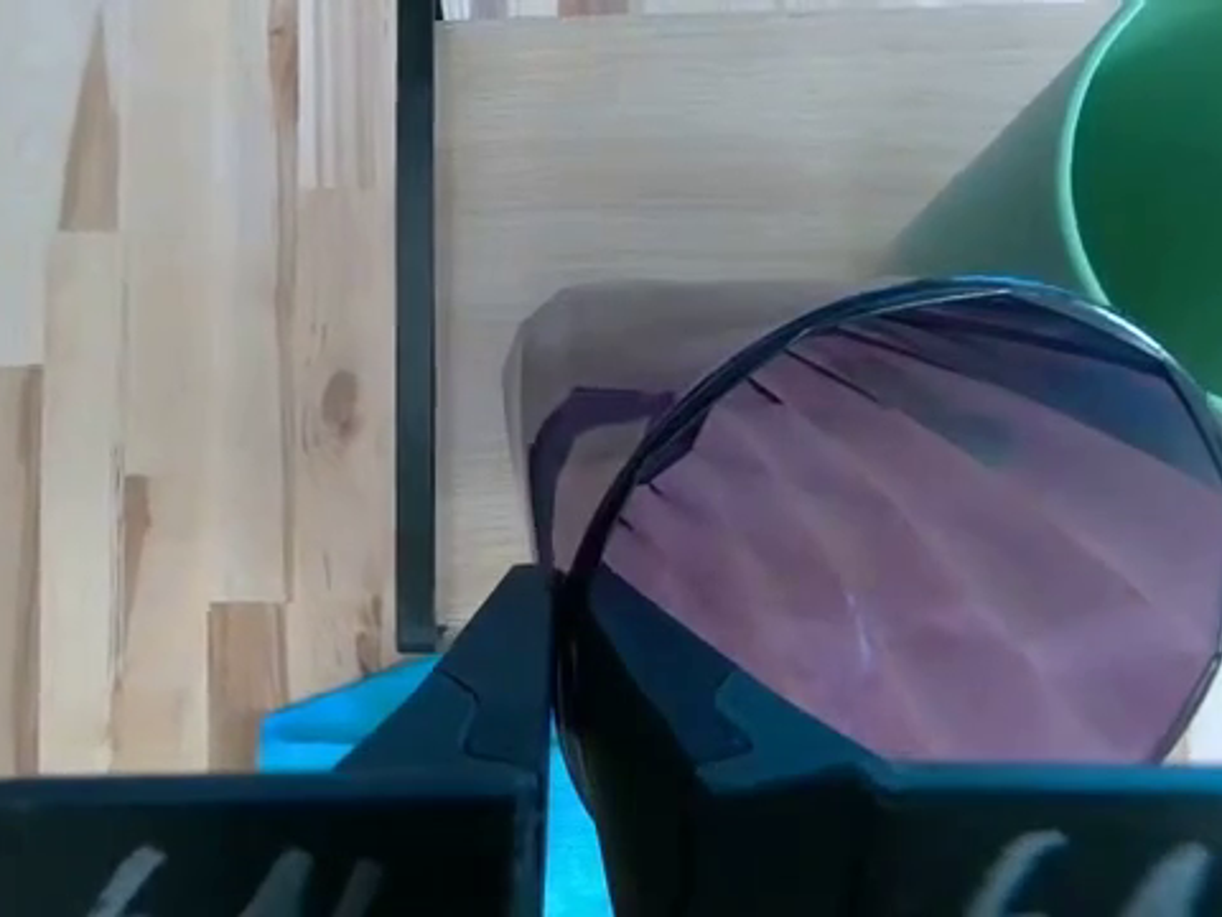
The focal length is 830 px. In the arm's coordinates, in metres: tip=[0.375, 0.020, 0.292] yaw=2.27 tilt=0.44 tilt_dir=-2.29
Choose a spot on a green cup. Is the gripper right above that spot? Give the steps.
Green cup: pixel (1116, 202)
Going straight down, the gripper lands at: (555, 546)
Gap right in the image ≈ 0.142 m
Gap up in the image ≈ 0.093 m
Image right, in the arm's axes = (cos(yaw), sin(yaw)) = (cos(2.27), sin(2.27)) = (-0.644, 0.765)
Image up, in the arm's axes = (-sin(yaw), cos(yaw)) = (-0.765, -0.644)
Move = gap right × image right + gap up × image up = 0.142 × (-0.644, 0.765) + 0.093 × (-0.765, -0.644) = (-0.163, 0.049) m
Target = tip + move = (0.375, 0.020) + (-0.163, 0.049) = (0.212, 0.069) m
Distance to move = √((-0.163)² + 0.049²) = 0.170 m
Lined up (within 0.02 m)? 0.170 ≥ 0.02, so no
